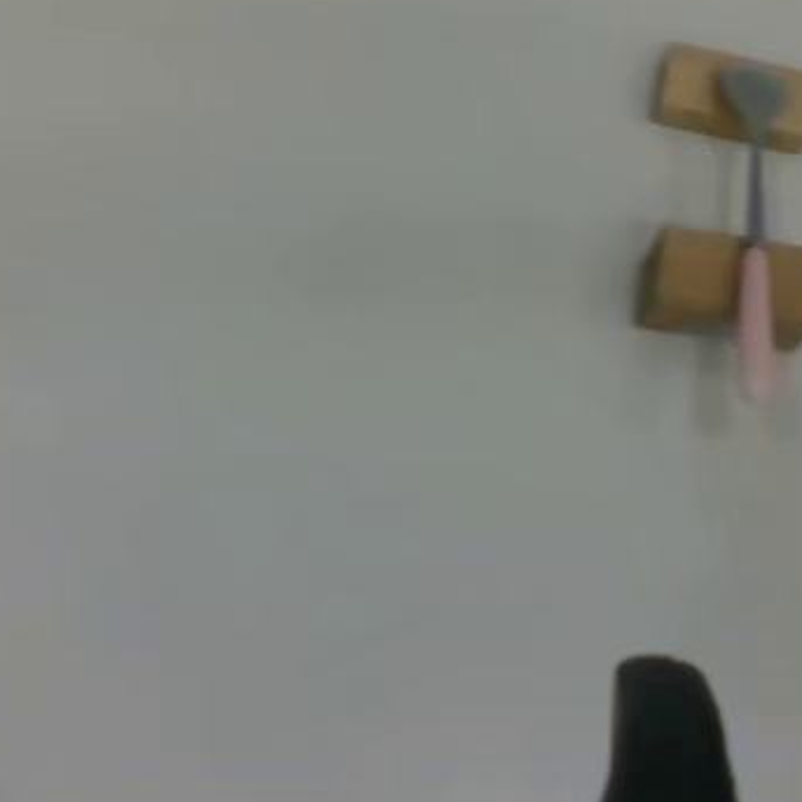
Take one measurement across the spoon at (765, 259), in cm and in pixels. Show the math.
True size ≈ 13.1 cm
Opposite edges: (752, 67), (774, 389)
Size in pixels = √((774 - 752)² + (389 - 67)²) = 323 px
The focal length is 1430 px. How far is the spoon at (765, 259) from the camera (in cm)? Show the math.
Distance = focal length × true size / size in pixels = 1430 × 13.1 / 323 = 58.0 cm
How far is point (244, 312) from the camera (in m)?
0.525
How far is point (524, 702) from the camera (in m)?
0.487
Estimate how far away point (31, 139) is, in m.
0.539
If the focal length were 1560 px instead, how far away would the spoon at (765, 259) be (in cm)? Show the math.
Distance = focal length × true size / size in pixels = 1560 × 13.1 / 323 = 63.3 cm
